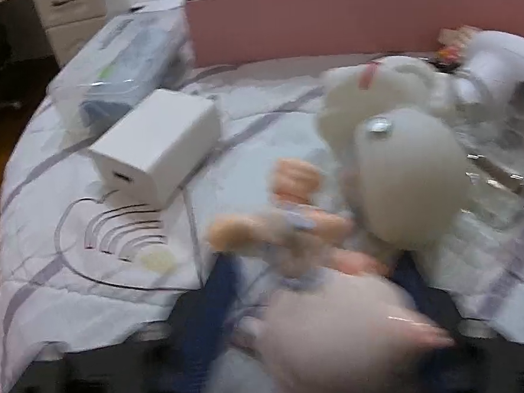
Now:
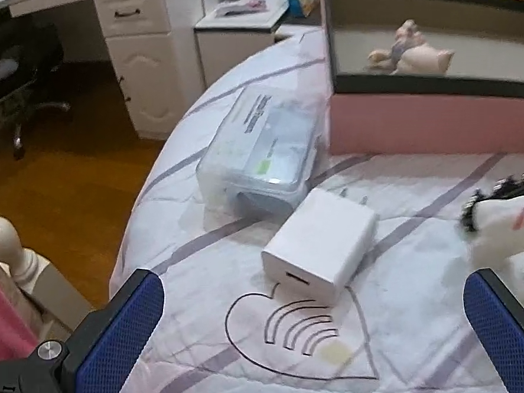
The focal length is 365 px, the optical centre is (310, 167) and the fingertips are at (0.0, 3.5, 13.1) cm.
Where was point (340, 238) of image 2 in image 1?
[168, 129]
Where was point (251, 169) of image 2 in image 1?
[94, 78]
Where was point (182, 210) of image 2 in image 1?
[48, 136]
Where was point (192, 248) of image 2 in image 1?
[45, 167]
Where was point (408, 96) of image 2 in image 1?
out of view
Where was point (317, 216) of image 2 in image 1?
[147, 110]
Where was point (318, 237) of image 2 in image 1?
[143, 129]
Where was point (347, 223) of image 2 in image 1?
[177, 113]
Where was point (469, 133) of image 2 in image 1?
[350, 30]
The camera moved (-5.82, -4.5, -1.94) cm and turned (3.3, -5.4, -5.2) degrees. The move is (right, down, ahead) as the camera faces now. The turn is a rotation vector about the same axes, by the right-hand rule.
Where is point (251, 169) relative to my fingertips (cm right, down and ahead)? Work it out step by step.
Same point in image 1: (94, 78)
Lens distortion: too large to triangulate
Estimated depth ~ 18.7 cm
Right of the camera = (x - centre x) * depth / focal length = (251 - 310) * 18.7 / 365 = -3.0 cm
Down from the camera = (y - centre y) * depth / focal length = (169 - 167) * 18.7 / 365 = 0.1 cm
Offset = (right, down, depth) - fingertips = (-3.0, 0.1, 18.7) - (0.0, 3.5, 13.1) = (-3.0, -3.4, 5.6) cm
Between the fingers? no
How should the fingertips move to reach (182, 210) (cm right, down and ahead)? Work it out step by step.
Same point in image 1: (48, 136)
Lens distortion: too large to triangulate
Estimated depth ~ 20.4 cm
Right of the camera ~ -7.5 cm
Down from the camera ~ 2.5 cm
Offset = (right, down, depth) - fingertips = (-7.5, 2.5, 20.4) - (0.0, 3.5, 13.1) = (-7.5, -1.0, 7.3) cm
Between the fingers? no
